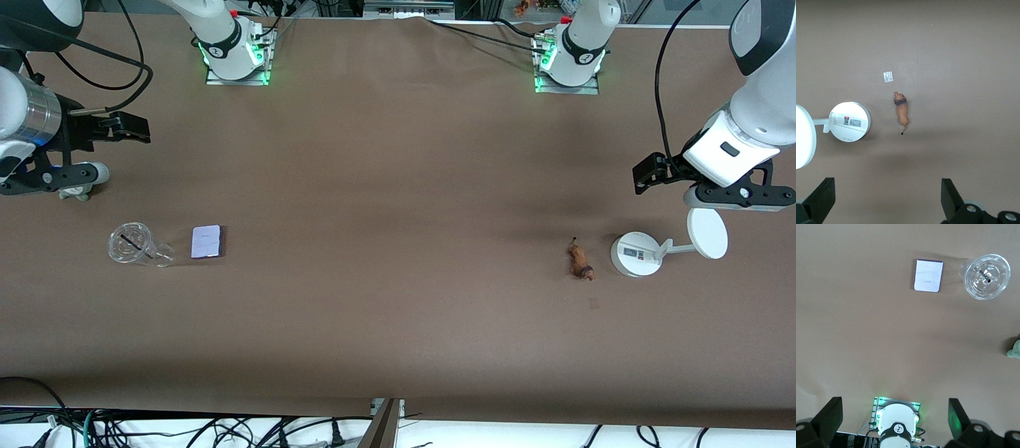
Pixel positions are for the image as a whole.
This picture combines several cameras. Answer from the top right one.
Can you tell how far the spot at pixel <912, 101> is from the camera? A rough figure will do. 55 centimetres
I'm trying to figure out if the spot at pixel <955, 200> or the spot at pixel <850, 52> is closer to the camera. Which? The spot at pixel <955, 200>
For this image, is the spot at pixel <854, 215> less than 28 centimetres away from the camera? No
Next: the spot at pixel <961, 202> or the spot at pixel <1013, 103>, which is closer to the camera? The spot at pixel <961, 202>
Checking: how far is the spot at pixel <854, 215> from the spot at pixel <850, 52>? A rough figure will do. 52 centimetres
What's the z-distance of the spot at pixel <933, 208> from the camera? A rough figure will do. 57 centimetres
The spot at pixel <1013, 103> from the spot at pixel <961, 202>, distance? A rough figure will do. 52 centimetres
